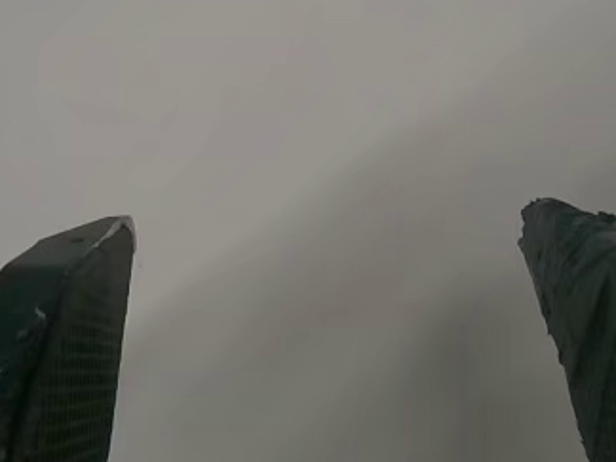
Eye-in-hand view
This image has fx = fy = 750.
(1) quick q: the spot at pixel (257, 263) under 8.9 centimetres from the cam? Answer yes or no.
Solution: No
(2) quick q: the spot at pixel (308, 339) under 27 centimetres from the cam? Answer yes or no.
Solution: Yes
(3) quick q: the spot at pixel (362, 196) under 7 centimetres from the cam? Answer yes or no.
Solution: No
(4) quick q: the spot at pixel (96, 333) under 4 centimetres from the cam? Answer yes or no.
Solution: No
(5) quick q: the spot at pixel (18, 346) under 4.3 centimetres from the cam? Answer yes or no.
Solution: No
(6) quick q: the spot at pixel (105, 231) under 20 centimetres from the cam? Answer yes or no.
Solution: Yes
